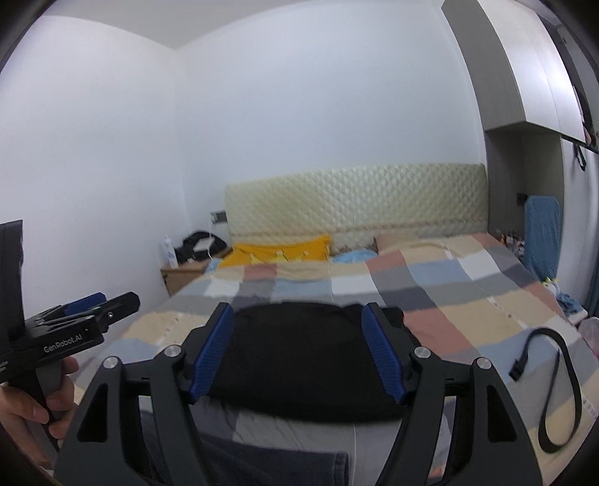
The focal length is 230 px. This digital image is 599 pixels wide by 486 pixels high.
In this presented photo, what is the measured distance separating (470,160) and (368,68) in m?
0.895

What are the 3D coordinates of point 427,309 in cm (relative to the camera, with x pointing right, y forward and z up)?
(44.8, 68.2, -21.6)

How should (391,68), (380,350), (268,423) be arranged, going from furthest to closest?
(391,68)
(268,423)
(380,350)

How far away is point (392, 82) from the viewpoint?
110.4cm

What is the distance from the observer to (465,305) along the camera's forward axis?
63.6 cm

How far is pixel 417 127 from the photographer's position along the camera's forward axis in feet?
3.801

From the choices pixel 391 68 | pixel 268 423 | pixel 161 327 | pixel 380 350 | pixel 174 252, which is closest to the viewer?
pixel 380 350

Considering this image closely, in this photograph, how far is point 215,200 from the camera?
166.1 centimetres

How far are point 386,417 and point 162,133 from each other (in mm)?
2043

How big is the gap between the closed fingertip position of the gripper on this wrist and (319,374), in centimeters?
34.3

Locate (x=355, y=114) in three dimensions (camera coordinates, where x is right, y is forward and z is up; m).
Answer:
(0.366, 1.239, 0.827)

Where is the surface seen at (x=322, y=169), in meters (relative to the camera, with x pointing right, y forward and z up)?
(0.161, 1.389, 0.486)

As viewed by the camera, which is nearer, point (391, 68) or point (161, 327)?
point (161, 327)

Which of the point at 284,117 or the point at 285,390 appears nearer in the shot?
the point at 285,390

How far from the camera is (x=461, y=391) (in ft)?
0.203

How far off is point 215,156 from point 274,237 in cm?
77.2

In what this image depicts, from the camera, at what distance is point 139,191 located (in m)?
1.281

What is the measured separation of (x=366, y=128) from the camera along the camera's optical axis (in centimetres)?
124.7

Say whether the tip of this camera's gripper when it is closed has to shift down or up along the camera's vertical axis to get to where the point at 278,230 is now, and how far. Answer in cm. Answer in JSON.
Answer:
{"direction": "up", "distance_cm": 13.8}

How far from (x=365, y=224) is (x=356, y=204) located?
0.132 meters

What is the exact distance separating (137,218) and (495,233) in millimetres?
2400

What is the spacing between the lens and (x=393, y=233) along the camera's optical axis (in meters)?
1.248

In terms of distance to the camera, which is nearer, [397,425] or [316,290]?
[397,425]

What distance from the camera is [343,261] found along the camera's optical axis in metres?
1.200

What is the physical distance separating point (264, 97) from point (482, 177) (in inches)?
60.05

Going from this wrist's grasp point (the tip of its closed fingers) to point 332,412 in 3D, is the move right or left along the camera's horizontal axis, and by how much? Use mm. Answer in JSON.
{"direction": "right", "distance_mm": 63}

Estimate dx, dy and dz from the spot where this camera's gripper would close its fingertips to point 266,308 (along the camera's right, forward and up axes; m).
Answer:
(-0.085, 0.478, -0.131)
